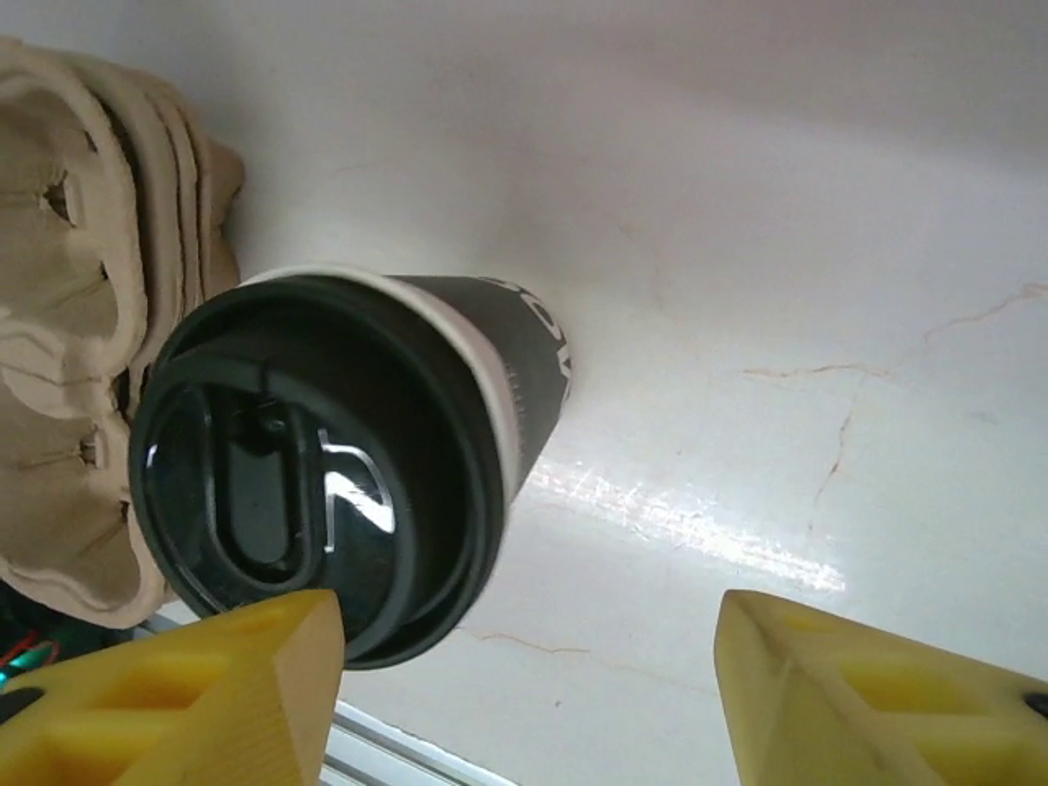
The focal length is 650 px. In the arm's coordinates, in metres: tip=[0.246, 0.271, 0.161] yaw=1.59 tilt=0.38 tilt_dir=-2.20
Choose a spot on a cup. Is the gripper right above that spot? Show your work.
Cup: pixel (329, 460)
Spot straight below the gripper: (654, 395)
Offset right in the image: about -0.045 m
Offset up in the image: about 0.014 m, ignoring height (the point only appears below the landing spot because of the viewpoint)
Image right, in the arm's axes = (cos(yaw), sin(yaw)) = (cos(1.59), sin(1.59)) = (-0.019, 1.000)
Image up, in the arm's axes = (-sin(yaw), cos(yaw)) = (-1.000, -0.019)
Move = offset right * image right + offset up * image up = -0.045 * (-0.019, 1.000) + 0.014 * (-1.000, -0.019) = (-0.013, -0.045) m
Goal = tip + move = (0.246, 0.271) + (-0.013, -0.045) = (0.233, 0.226) m
Length of the move = sqrt((-0.013)^2 + (-0.045)^2) = 0.047 m
Lined up (within 0.02 m)? 0.047 >= 0.02, so no
